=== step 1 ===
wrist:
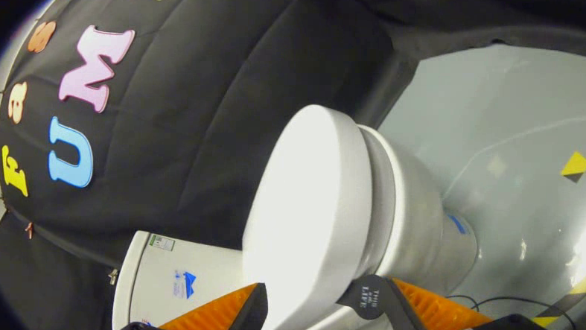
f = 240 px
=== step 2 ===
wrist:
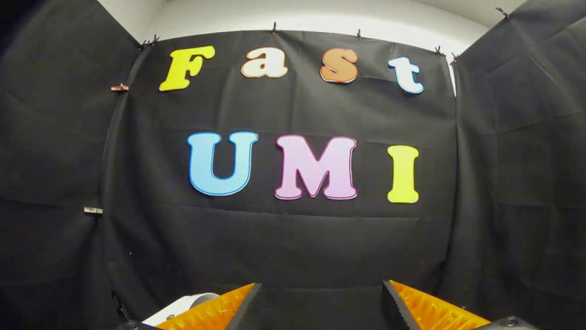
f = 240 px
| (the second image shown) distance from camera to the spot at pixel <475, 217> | 92.7 centimetres |
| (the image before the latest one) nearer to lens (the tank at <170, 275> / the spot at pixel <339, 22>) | the tank at <170, 275> |
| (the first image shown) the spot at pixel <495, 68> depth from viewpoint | 48.4 centimetres |
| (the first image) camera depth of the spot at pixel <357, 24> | 78.2 centimetres |
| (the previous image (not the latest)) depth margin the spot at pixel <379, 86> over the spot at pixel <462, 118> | 36.5 centimetres |
